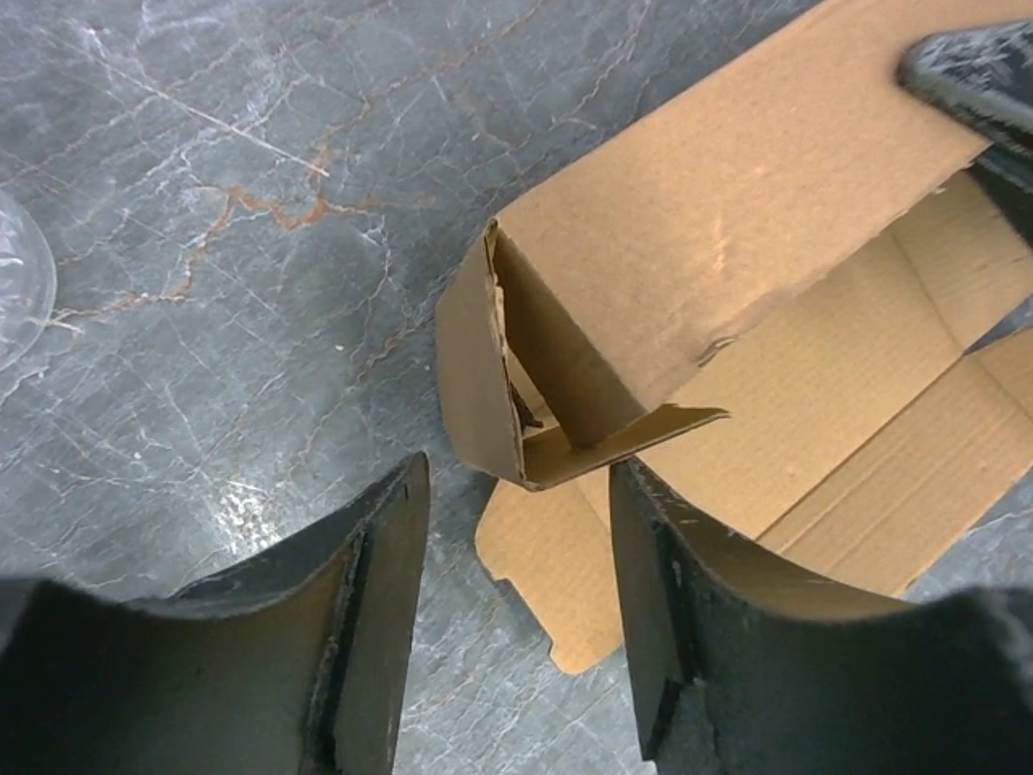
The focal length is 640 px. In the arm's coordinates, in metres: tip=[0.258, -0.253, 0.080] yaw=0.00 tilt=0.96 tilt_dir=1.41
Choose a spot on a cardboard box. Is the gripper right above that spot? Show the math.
Cardboard box: at (869, 443)
Spot straight below the gripper: (473, 460)
Gap right in the image: about 0.160 m
Gap up in the image: about 0.004 m
Image right, in the arm's axes = (cos(yaw), sin(yaw)) = (cos(0.00), sin(0.00)) = (1.000, 0.000)
Image up, in the arm's axes = (-sin(yaw), cos(yaw)) = (0.000, 1.000)
Move = gap right * image right + gap up * image up = 0.160 * (1.000, 0.000) + 0.004 * (0.000, 1.000) = (0.160, 0.004) m
New position = tip + move = (0.258, -0.253) + (0.160, 0.004) = (0.418, -0.249) m
Length of the move = sqrt(0.160^2 + 0.004^2) = 0.160 m
Lined up (within 0.02 m)? 0.160 >= 0.02, so no
